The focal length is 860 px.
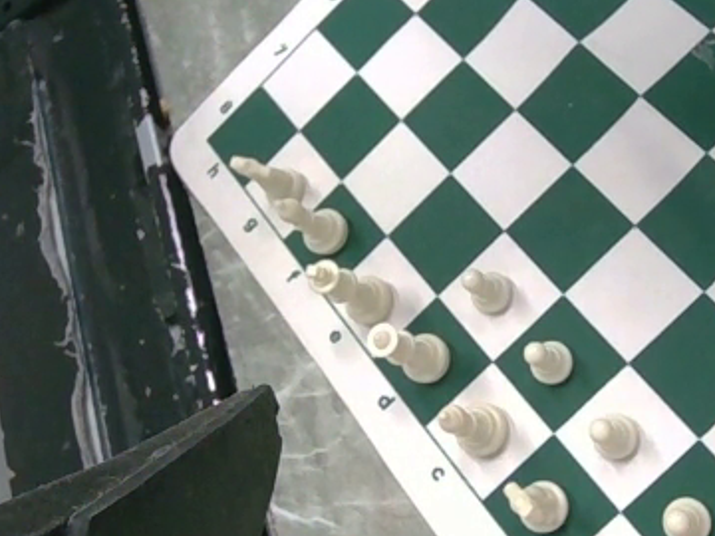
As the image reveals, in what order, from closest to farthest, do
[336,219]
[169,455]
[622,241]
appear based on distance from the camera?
[169,455], [622,241], [336,219]

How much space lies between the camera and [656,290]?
297mm

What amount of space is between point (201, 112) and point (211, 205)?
51 millimetres

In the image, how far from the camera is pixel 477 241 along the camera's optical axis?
0.342 m

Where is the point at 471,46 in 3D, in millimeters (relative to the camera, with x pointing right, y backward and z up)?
(49, -370, 94)

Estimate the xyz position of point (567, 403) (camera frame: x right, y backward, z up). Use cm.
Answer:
(7.6, -30.3, -4.9)

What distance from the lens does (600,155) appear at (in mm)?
324

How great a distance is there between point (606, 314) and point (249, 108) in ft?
0.673

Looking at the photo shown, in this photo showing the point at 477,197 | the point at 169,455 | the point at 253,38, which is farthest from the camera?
the point at 253,38

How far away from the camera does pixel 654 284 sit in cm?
29.8

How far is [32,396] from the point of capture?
43.9 cm

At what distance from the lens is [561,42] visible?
347mm

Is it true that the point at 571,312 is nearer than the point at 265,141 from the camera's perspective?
Yes

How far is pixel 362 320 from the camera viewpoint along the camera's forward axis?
0.354m

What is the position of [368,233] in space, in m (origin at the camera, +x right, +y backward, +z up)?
(0.006, -0.370, 0.014)

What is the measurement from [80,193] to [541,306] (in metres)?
0.255

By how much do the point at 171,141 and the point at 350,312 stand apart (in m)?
0.148

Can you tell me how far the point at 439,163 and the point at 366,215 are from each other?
0.039m

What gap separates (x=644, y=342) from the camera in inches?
11.58

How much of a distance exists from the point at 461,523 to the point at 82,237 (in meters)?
0.246

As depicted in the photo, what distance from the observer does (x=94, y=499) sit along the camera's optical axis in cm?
10.1

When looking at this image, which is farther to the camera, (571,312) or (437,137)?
(437,137)

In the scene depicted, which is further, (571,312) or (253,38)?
(253,38)
